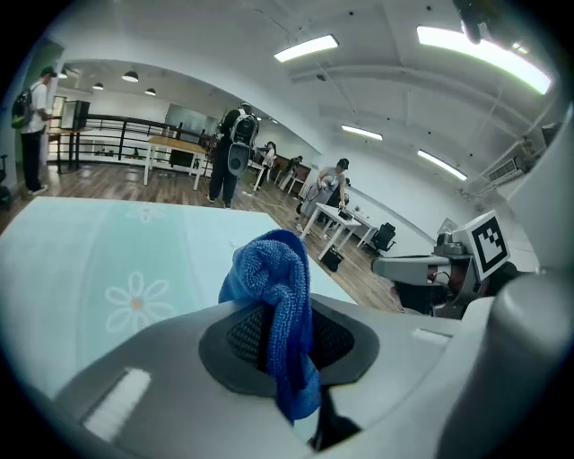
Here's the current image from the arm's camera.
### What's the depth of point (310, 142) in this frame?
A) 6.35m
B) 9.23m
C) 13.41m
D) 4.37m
D

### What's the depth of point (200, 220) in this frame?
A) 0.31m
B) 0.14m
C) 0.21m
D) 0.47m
D

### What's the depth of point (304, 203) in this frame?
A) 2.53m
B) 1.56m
A

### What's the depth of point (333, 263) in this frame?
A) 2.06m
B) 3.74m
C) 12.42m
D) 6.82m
A

